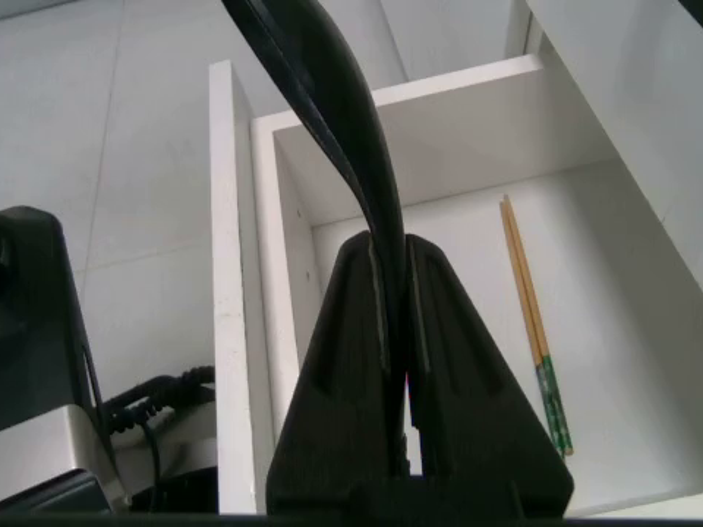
I'm trying to tell which is farther from the camera, the open white drawer seen at (230, 278) or the spot at (73, 186). Answer in a sentence.

Comparing the spot at (73, 186) and the open white drawer seen at (230, 278), the more distant object is the spot at (73, 186).

Say the depth of the spot at (172, 51). Answer in a sentence.

From the lens, the spot at (172, 51) is about 128.6 cm away.

The spot at (220, 22): less than 70 cm from camera?

nope

Depth comparison between the spot at (526, 314) and the spot at (240, 57): which is farther? Answer in a sentence.

Of the pair the spot at (526, 314) and the spot at (240, 57), the one farther out is the spot at (240, 57).

Compute the depth of the spot at (309, 166) in camera coordinates. Answer in a sentence.

The depth at the spot at (309, 166) is 39.8 cm.

What's the camera depth reading for the spot at (465, 217)? Answer in a sentence.

The spot at (465, 217) lies at roughly 45.1 cm from the camera.

Using depth, how far is the open white drawer seen at (230, 278) from the spot at (240, 57)? Reply in plain English.

Straight-line distance, the open white drawer seen at (230, 278) to the spot at (240, 57): 112.6 cm.

